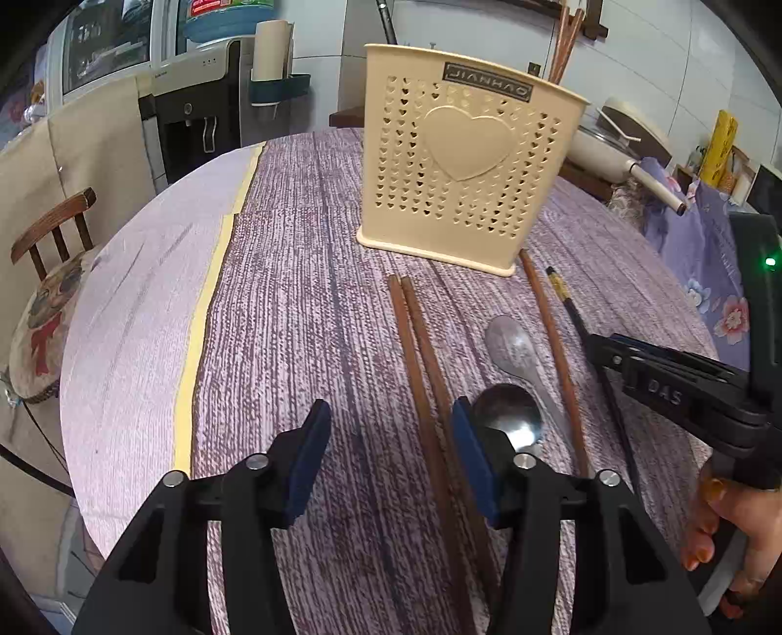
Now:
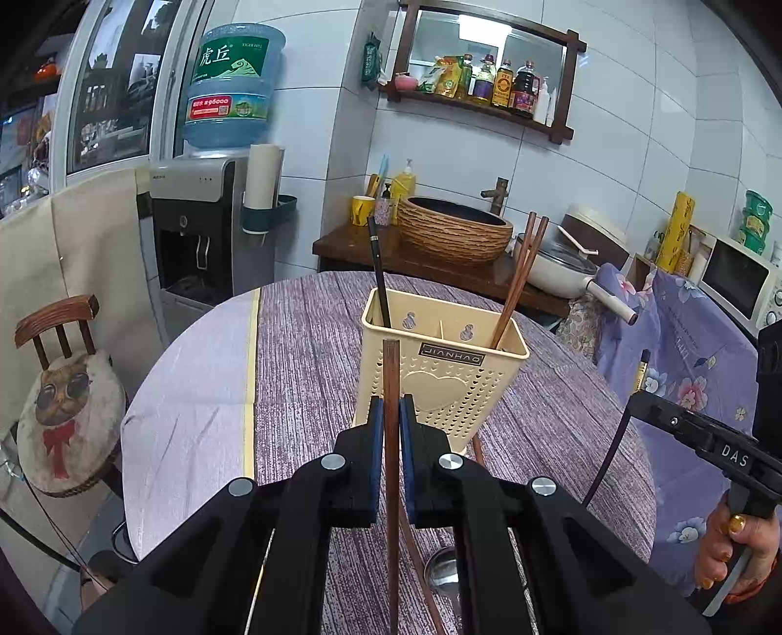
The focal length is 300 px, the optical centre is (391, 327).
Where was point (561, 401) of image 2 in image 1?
[619, 255]
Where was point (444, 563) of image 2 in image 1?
[494, 408]
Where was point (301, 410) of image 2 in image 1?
[294, 216]
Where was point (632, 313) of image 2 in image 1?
[680, 202]
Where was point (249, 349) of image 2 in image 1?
[244, 179]
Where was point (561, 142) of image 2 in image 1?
[596, 38]
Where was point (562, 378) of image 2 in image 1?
[616, 237]
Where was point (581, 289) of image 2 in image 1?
[624, 173]
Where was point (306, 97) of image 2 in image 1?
out of view
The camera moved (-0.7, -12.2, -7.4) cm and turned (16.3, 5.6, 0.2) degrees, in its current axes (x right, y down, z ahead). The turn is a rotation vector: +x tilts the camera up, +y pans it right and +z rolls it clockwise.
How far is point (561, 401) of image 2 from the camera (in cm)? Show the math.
In image 1: (619, 255)
Lens distortion: too large to triangulate
Depth ~ 41.7 cm
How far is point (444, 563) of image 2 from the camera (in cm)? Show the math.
In image 1: (494, 408)
Lens distortion: too large to triangulate
Depth ~ 18.8 cm
